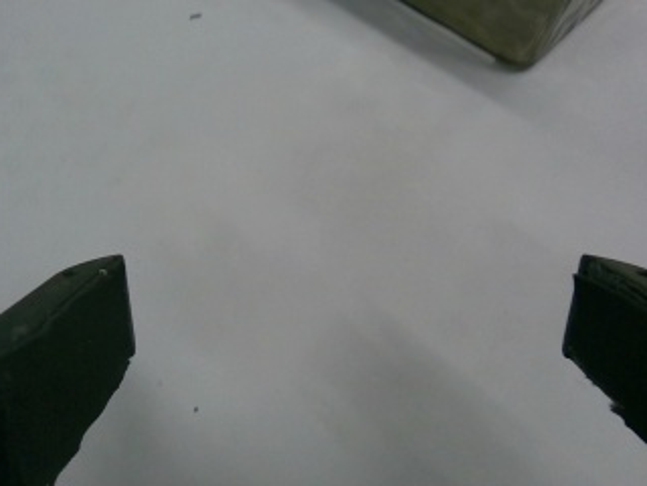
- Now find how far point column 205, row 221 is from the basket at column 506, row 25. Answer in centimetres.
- approx 14.5 centimetres
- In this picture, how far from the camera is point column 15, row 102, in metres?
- It's about 0.187 metres away.
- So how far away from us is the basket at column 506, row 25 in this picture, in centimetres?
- Somewhere near 18.1 centimetres.
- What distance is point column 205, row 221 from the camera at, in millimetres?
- Roughly 162 millimetres.
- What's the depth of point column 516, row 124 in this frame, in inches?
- That's 7.2 inches.
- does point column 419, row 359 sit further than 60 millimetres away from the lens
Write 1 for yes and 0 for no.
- 1
